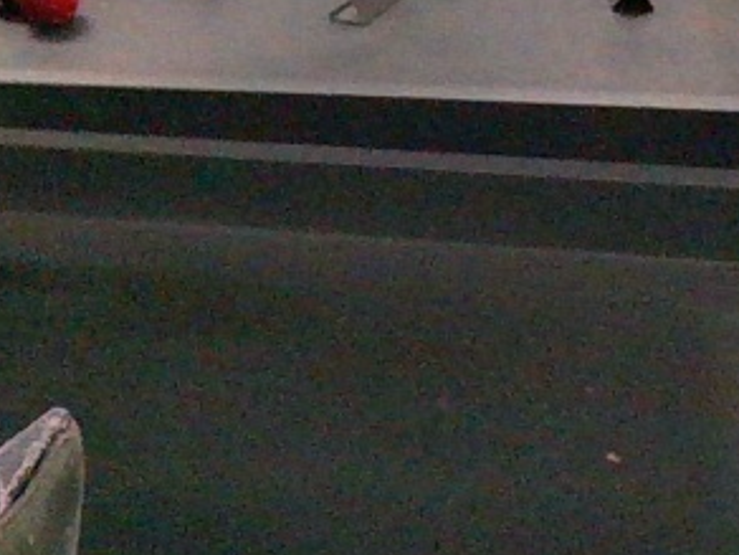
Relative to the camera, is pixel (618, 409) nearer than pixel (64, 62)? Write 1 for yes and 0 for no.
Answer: 1
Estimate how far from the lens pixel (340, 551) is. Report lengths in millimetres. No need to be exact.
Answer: 585
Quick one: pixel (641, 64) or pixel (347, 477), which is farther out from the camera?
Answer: pixel (641, 64)
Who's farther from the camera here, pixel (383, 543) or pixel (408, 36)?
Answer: pixel (408, 36)
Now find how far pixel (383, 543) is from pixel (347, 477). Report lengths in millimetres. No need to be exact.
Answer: 55
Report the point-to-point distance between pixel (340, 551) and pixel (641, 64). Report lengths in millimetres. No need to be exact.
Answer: 687
